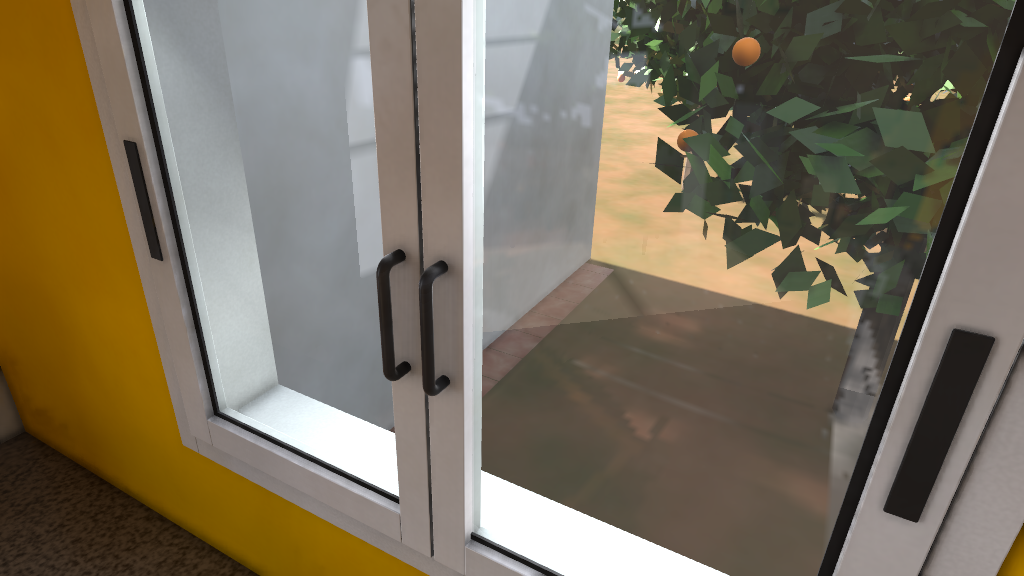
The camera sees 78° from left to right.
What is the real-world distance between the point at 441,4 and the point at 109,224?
2.392 feet

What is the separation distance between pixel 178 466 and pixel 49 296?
398 mm

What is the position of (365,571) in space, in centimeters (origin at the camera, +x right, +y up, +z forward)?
(-22.9, -44.4, 99.3)

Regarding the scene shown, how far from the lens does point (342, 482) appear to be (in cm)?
90.4

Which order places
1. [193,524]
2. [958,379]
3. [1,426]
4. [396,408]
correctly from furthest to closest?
[1,426], [193,524], [396,408], [958,379]

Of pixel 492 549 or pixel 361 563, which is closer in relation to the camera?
pixel 492 549

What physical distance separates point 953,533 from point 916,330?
6.90 inches

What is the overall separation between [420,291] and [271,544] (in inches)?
29.24

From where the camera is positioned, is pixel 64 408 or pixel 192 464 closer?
pixel 192 464

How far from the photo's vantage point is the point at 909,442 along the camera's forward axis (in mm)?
481

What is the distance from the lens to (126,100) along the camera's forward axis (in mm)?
808

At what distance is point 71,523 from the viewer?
1281 millimetres

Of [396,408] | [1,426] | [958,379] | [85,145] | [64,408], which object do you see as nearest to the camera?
[958,379]

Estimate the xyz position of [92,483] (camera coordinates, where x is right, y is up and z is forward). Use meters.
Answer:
(-0.913, -0.425, 1.381)

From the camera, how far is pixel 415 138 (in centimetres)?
60.8

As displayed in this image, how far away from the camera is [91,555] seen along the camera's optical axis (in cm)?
121.3

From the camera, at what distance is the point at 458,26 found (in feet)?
1.771

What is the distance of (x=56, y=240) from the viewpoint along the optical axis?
1087 millimetres

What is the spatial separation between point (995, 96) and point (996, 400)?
8.44 inches

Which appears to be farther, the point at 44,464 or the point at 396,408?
the point at 44,464

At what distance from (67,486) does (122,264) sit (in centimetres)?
68.3

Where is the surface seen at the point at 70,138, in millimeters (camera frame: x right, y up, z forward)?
(-657, 222, 944)

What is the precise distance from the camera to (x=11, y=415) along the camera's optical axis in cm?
149.6
